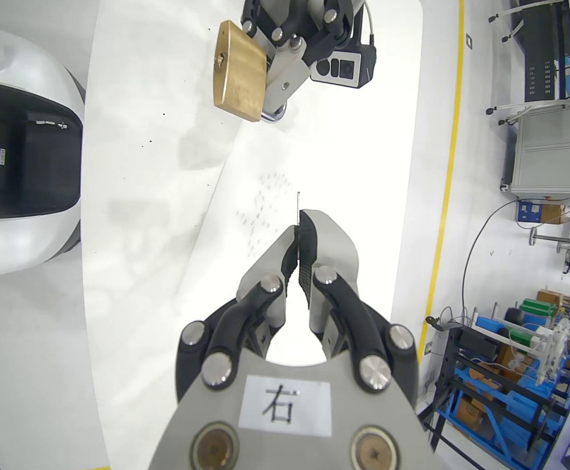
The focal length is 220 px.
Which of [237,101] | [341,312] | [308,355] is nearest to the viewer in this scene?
[341,312]

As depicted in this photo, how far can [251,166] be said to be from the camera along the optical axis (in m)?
0.33

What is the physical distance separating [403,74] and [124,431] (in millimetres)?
853

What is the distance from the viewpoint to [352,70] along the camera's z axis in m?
0.20

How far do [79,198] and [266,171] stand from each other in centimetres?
65.9

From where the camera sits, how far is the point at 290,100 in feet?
1.12

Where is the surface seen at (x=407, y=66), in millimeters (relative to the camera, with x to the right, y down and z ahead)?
(275, -375, 433)

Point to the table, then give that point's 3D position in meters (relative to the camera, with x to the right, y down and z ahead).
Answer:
[356, 177], at (0.147, -0.116, 0.420)

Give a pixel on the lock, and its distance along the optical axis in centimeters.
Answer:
(238, 72), 11.0 centimeters

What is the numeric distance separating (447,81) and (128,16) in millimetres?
2348

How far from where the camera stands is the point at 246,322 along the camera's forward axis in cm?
7.3

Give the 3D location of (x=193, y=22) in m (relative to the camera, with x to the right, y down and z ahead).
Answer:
(-0.128, -0.296, 0.266)

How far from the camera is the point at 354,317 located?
7.0 cm

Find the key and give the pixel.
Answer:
[298,205]

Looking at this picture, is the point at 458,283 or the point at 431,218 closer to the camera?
the point at 431,218

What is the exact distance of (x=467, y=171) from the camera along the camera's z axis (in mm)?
1937

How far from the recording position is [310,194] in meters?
0.38

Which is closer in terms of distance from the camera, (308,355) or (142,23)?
(142,23)

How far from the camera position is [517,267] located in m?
2.99

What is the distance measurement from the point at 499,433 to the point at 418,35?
3173 millimetres
